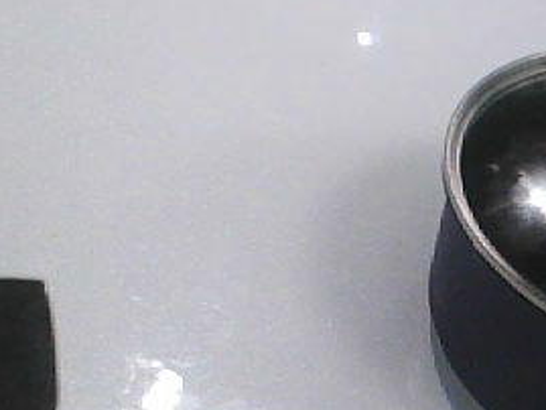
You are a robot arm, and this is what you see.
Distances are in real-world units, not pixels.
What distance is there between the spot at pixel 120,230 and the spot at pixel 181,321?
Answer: 59 millimeters
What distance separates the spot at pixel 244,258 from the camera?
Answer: 459 millimeters
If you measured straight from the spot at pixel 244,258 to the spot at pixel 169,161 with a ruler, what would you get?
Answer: 73 millimeters
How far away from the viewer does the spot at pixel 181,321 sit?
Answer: 435 millimeters
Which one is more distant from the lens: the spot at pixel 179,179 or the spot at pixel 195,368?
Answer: the spot at pixel 179,179
